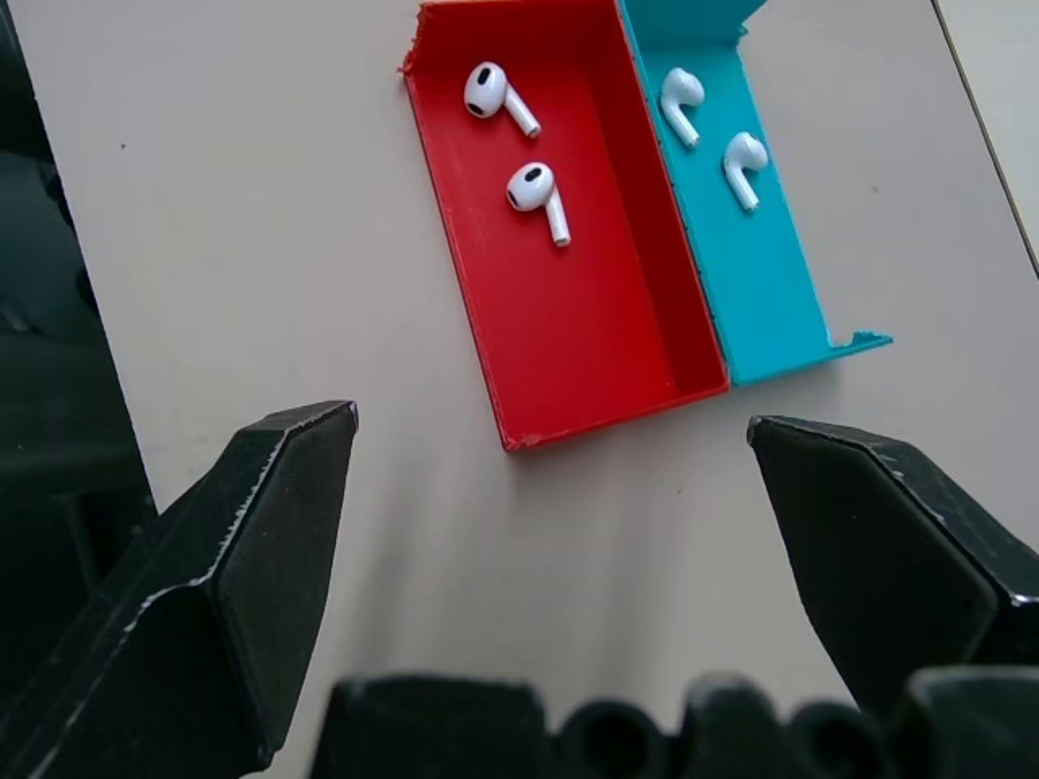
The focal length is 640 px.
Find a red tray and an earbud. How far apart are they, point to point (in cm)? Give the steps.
Red tray: pixel (593, 331), depth ≈ 23.0 cm
Earbud: pixel (489, 90), depth ≈ 22.1 cm
Offset across the image ≈ 9.1 cm
Depth offset = 23.0 − 22.1 = 0.9 cm
Straight-line distance = √(offset across the image² + depth offset²) = √(9.1² + 0.9²) = 9.1 cm
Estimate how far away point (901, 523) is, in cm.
6.7
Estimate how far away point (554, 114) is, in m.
0.240
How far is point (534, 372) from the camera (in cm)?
22.1
